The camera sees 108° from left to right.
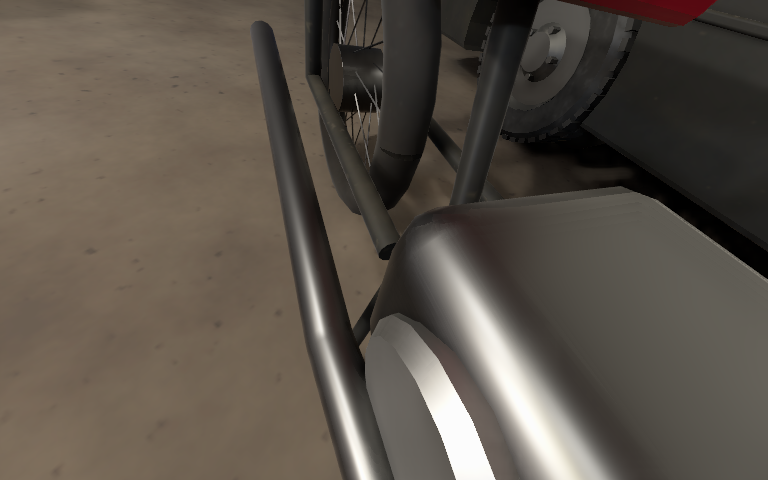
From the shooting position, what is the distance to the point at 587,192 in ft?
0.69

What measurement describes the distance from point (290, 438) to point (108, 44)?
57.71 inches

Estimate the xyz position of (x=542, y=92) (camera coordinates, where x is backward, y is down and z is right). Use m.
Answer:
(-0.966, -0.505, 0.542)

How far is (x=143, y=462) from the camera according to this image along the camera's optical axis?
325mm

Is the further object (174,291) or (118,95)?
(118,95)

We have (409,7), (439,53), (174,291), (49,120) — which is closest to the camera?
(409,7)

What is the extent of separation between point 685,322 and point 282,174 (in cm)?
35.3

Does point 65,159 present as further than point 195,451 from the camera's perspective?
Yes

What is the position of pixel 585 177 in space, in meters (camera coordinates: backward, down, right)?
(-1.016, -0.225, 0.725)

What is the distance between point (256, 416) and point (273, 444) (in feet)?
0.14

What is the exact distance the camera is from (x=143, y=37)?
44.28 inches

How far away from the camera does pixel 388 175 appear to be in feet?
1.32

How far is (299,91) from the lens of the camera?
41.61 inches

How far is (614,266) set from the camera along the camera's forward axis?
151 millimetres

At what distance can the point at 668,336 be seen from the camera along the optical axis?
0.13 meters

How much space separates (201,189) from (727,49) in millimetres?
1082

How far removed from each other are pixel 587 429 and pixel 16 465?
0.54 m

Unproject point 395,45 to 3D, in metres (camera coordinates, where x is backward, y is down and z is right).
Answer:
(-0.315, -0.217, 0.013)

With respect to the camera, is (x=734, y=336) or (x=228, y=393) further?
(x=228, y=393)

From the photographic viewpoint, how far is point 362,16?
2.12 metres

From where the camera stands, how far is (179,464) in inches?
12.98

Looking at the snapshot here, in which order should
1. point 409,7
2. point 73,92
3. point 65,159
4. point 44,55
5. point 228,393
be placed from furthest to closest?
point 44,55, point 73,92, point 65,159, point 228,393, point 409,7

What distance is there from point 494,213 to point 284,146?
290 mm
